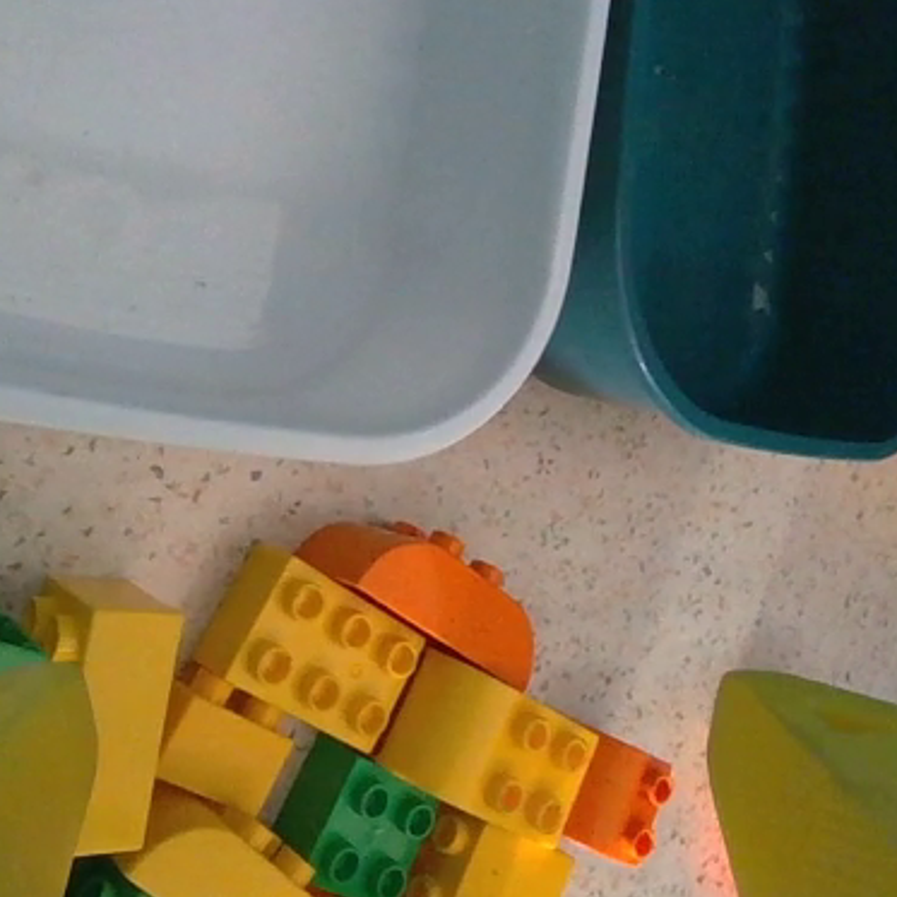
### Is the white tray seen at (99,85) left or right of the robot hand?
Left, judging by the image.

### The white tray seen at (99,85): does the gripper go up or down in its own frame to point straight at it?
Go up.

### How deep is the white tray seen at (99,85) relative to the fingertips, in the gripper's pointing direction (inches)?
Looks like 5.7 in.

